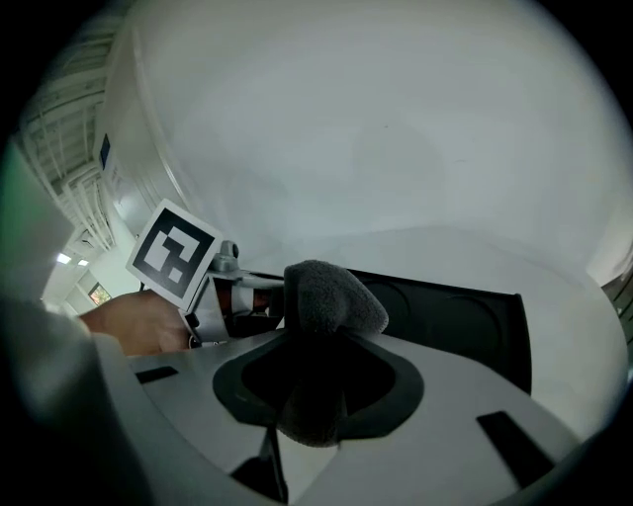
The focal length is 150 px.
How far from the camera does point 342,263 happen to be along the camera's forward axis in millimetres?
366

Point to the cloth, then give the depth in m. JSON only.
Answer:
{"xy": [326, 295], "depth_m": 0.095}

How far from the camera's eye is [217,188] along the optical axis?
428mm

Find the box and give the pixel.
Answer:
[456, 317]

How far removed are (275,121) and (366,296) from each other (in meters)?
0.405

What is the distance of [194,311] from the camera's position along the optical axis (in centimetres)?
8.9

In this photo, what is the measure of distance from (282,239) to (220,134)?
380 millimetres

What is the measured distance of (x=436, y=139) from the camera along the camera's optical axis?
216 millimetres

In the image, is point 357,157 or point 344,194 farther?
point 344,194

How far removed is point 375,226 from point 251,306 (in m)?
0.368

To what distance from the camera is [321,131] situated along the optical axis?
27.5cm

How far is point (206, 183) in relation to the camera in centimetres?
42.3

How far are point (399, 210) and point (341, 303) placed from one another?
1.129ft

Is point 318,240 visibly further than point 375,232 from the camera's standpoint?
Yes

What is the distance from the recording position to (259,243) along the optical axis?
0.546m

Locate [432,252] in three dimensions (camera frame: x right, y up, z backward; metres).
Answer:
(0.265, 0.002, -0.291)

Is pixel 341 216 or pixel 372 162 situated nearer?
pixel 372 162

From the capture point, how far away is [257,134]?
303 mm

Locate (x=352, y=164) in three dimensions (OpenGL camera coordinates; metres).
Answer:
(0.082, 0.203, -0.307)
